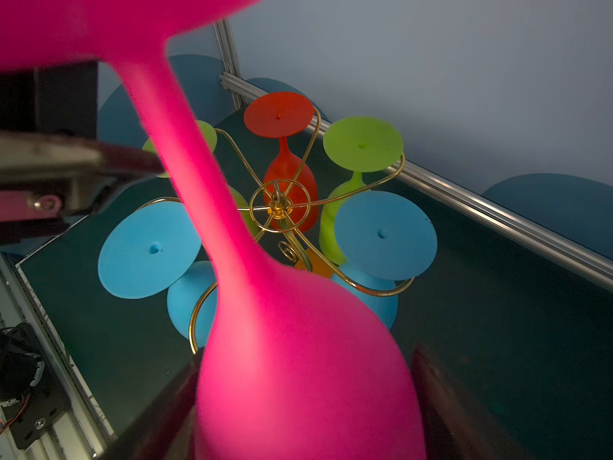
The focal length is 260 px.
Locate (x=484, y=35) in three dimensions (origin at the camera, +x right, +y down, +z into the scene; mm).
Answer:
(270, -277, 373)

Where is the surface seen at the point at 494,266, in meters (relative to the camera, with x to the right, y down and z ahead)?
(0.385, 0.067, 0.536)

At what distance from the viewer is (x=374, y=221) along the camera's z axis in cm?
20.2

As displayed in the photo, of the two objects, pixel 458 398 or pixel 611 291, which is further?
pixel 611 291

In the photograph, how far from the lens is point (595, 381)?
0.438m

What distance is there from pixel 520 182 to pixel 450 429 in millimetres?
579

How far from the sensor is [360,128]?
0.841ft

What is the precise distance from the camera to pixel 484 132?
46.9 centimetres

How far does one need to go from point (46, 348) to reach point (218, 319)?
0.644 m

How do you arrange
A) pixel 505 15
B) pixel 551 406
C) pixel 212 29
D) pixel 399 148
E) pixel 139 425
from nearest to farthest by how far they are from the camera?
pixel 139 425, pixel 399 148, pixel 505 15, pixel 551 406, pixel 212 29

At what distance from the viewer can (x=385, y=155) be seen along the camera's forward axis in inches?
9.21

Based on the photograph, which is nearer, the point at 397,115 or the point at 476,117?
the point at 476,117

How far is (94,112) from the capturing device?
0.102 m

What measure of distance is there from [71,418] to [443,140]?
81.3cm

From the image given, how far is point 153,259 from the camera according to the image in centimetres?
19.3

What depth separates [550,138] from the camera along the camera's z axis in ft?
1.352

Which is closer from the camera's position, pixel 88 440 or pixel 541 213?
pixel 88 440

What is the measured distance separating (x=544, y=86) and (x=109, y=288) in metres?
0.576

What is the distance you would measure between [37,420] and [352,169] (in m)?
0.607

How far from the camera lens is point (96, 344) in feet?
1.619

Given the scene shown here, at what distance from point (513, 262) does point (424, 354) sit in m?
0.596

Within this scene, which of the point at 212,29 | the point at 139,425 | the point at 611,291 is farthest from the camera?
the point at 212,29

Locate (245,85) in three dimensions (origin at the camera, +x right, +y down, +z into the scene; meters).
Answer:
(-0.184, -0.412, 0.757)
